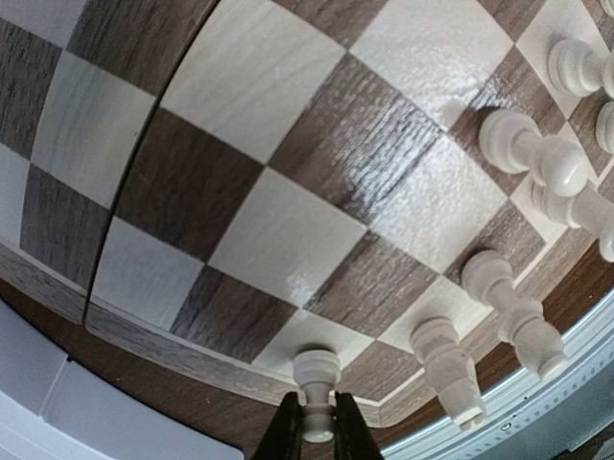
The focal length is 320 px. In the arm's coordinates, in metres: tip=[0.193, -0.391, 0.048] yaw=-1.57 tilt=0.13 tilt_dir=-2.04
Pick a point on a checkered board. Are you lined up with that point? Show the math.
Checkered board: at (244, 201)
Going straight down, the gripper lands at: (319, 406)
Error right in the image ≈ -0.016 m
Error up in the image ≈ 0.064 m
Image right, in the arm's axes = (cos(yaw), sin(yaw)) = (cos(-1.57), sin(-1.57)) = (0.001, -1.000)
Image up, in the arm's axes = (-sin(yaw), cos(yaw)) = (1.000, 0.001)
Move = error right × image right + error up × image up = -0.016 × (0.001, -1.000) + 0.064 × (1.000, 0.001) = (0.064, 0.016) m
New position = tip + move = (0.193, -0.391) + (0.064, 0.016) = (0.257, -0.375) m
Distance to move = √(0.064² + 0.016²) = 0.066 m
Lined up (within 0.02 m)? 0.066 ≥ 0.02, so no
